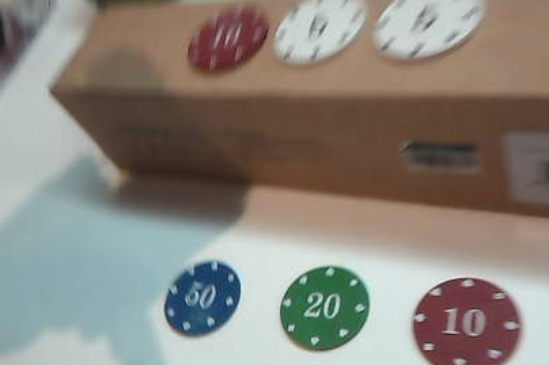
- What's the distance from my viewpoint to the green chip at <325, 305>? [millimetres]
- ~256 millimetres
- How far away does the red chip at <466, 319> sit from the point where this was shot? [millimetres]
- ~229 millimetres
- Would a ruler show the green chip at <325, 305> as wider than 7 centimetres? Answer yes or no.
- no
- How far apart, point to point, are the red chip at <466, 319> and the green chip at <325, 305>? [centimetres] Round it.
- ~6 centimetres
